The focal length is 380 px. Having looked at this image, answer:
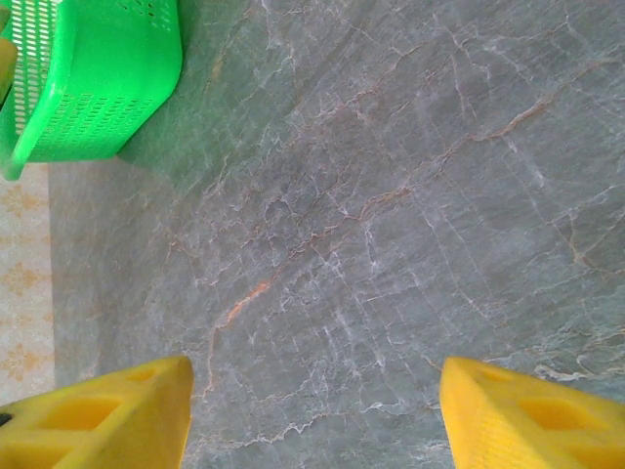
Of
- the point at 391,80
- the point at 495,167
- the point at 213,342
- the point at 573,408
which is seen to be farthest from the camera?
the point at 213,342

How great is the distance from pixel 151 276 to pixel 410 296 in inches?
10.69

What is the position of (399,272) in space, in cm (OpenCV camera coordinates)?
(3.8, 1.9, 17.3)

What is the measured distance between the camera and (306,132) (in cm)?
21.7

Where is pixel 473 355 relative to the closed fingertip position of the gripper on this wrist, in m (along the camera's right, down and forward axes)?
(0.062, 0.014, 0.057)

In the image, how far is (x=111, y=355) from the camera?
1.414 ft

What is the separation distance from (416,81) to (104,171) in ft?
1.348

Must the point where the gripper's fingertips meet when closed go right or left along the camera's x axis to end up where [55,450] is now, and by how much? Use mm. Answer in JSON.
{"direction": "left", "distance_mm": 40}

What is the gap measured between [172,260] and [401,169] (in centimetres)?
23.1

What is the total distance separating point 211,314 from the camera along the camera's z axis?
284 millimetres

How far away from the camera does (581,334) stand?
125mm

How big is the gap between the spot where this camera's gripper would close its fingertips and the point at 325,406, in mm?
125

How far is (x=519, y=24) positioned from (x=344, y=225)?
0.111 metres

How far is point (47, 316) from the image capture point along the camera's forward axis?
26.89 inches

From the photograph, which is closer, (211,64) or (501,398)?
(501,398)

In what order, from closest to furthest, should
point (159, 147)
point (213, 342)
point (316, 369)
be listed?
point (316, 369)
point (213, 342)
point (159, 147)

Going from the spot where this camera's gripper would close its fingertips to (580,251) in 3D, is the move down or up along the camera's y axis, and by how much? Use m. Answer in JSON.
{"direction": "up", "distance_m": 0.028}

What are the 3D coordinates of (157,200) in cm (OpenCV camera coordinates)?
(-14.6, -2.8, 35.1)

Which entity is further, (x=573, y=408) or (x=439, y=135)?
(x=439, y=135)

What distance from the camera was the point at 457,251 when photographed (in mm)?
155

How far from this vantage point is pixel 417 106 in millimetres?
169

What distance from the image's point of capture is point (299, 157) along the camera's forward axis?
0.221 metres

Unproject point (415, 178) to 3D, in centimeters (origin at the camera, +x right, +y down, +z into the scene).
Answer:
(4.4, -2.3, 16.9)

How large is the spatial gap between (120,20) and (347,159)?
200mm

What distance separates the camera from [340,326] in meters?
0.198

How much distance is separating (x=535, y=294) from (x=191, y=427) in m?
0.279
